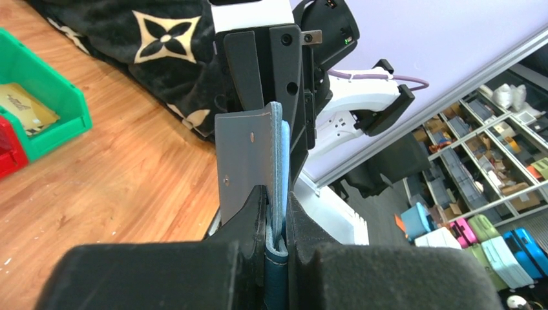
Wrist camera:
**What's the distance from my viewpoint to the spot at pixel [92, 234]? No need to be exact. Say it as you would aloud.**
Forty-two centimetres.

**What's the z-distance of the spot at pixel [262, 123] from the camera? No need to be exact. Say it as you would aloud.**
Thirteen centimetres.

**Tell me if the spot at pixel [57, 249] is nearer to the camera than 20 centimetres.**
No.

